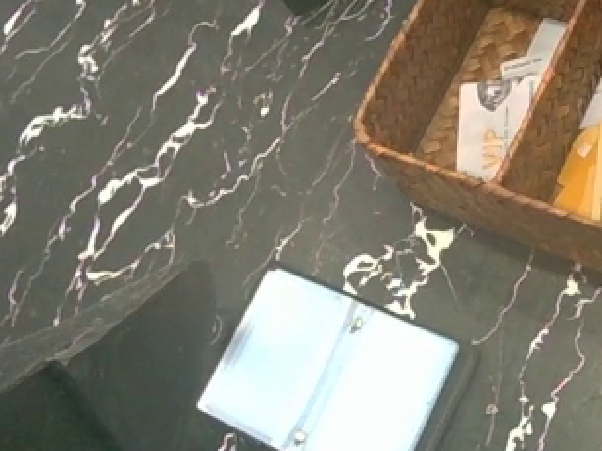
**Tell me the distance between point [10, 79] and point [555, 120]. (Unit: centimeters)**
48.2 centimeters

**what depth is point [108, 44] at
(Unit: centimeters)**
71.9 centimeters

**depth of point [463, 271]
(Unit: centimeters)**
50.7 centimeters

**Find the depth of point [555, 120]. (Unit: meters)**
0.465 meters

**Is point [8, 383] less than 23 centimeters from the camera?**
yes

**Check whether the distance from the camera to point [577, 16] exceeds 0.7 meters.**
no

